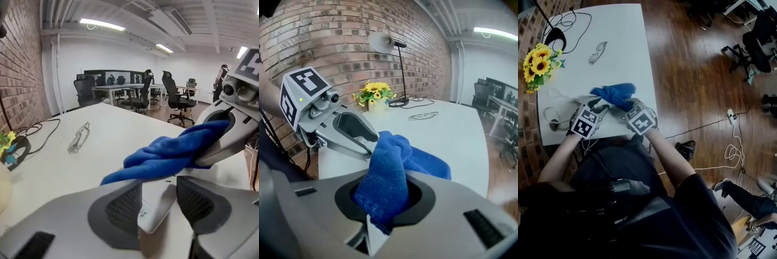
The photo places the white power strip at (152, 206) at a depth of 104 mm.
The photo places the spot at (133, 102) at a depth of 1994 mm.
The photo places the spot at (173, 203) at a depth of 101 mm.
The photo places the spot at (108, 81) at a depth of 3918 mm.
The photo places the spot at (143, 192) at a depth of 126 mm.
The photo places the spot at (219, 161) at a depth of 80 mm.
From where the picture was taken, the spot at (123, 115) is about 435 mm away.
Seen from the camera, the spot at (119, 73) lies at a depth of 3990 mm.
